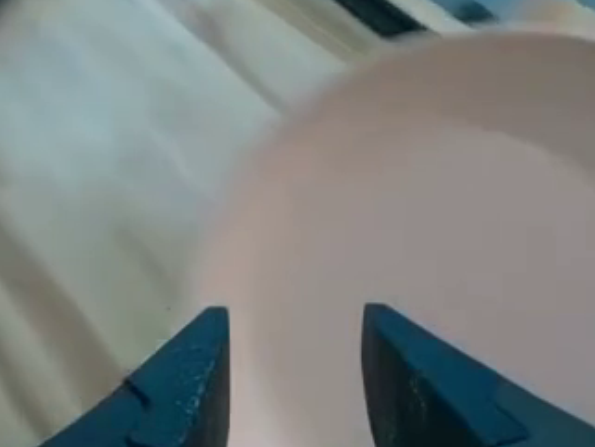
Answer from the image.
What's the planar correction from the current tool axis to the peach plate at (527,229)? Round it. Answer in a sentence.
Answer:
The sideways and vertical offset from the gripper's axis to the peach plate at (527,229) is 10 cm to the right and 2 cm down.
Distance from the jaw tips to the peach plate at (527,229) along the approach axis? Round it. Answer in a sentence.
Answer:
For the fingertips to be even with the peach plate at (527,229), the arm must advance 11 cm.
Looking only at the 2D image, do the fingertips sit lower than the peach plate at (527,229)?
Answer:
Yes.
